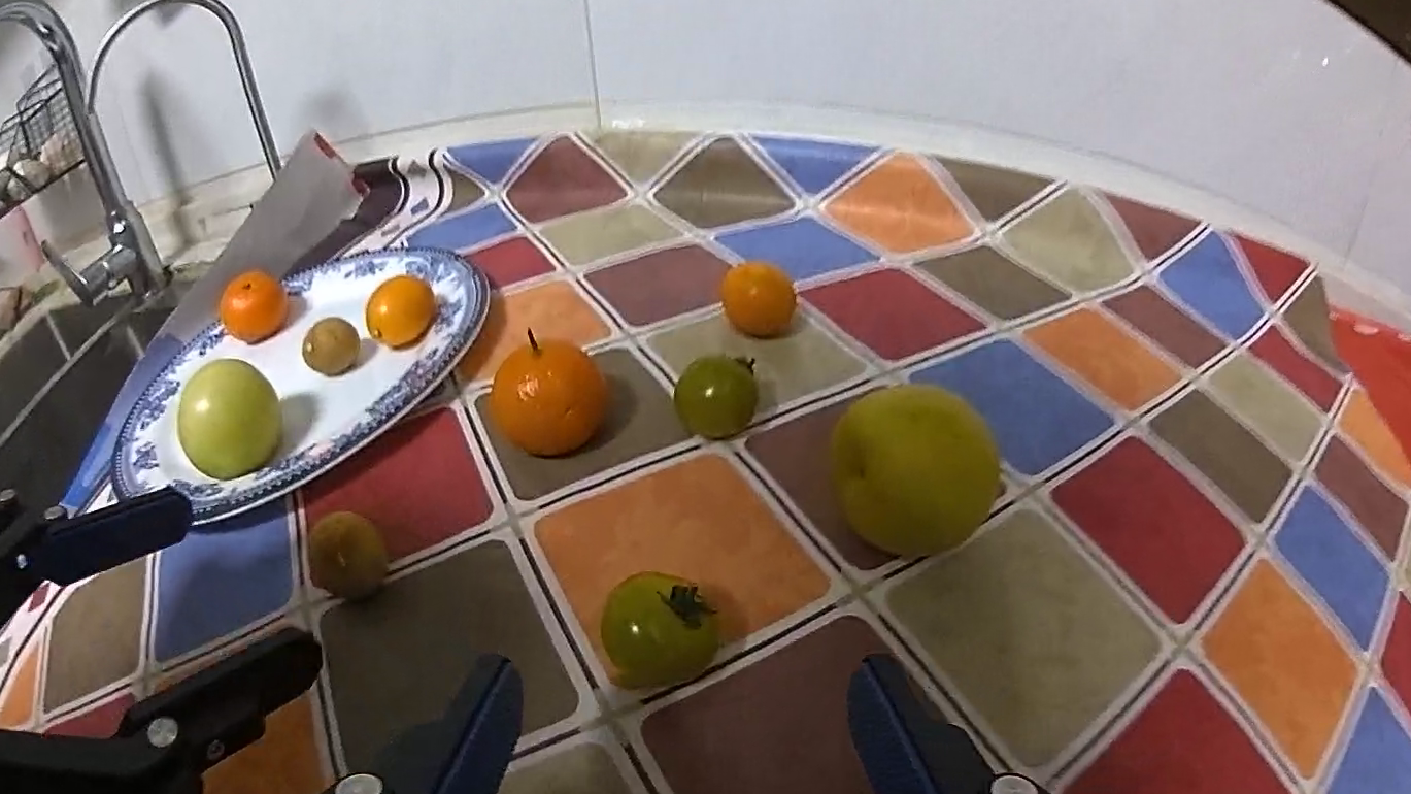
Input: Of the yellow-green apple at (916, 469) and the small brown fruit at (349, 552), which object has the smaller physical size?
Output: the small brown fruit
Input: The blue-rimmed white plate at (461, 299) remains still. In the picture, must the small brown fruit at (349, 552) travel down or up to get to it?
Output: up
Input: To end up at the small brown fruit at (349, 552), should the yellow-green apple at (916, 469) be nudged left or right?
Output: left
